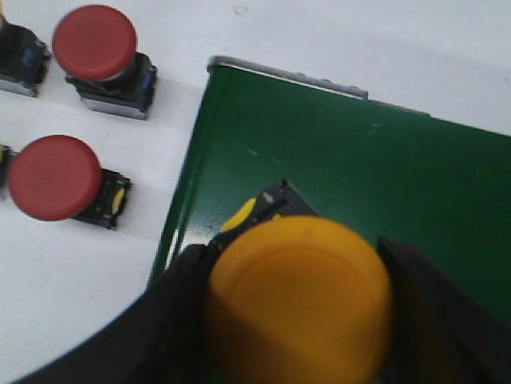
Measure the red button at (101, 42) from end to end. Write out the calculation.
Physical span ≈ 3.7 cm
Edge pixels: (53, 42), (136, 42)
Span in the image = 136 - 53 = 83 px
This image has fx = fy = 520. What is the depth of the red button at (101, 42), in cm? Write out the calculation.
Distance from the camera = focal length × physical span / span in the image = 520 × 3.7 / 83 = 23.2 cm
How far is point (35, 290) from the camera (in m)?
0.285
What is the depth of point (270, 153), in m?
0.246
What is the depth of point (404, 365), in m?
0.103
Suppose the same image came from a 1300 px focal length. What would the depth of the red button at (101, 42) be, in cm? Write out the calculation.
Distance from the camera = focal length × physical span / span in the image = 1300 × 3.7 / 83 = 58.0 cm
